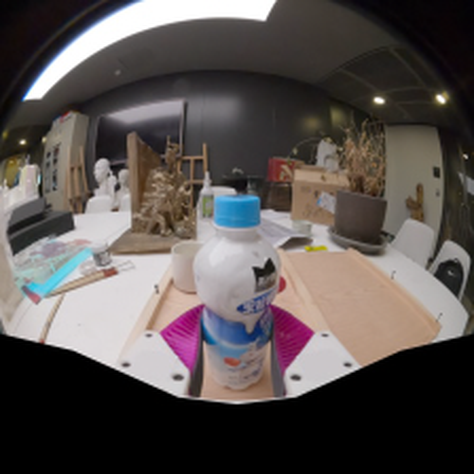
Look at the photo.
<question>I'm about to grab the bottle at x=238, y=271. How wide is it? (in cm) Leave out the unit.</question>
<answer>4.4</answer>
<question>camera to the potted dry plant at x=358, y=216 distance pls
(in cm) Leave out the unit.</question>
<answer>54.3</answer>
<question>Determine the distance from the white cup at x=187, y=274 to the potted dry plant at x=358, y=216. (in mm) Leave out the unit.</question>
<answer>573</answer>
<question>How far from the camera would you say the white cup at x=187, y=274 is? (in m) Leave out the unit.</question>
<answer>0.329</answer>
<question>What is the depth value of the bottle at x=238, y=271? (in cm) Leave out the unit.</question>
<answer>9.5</answer>
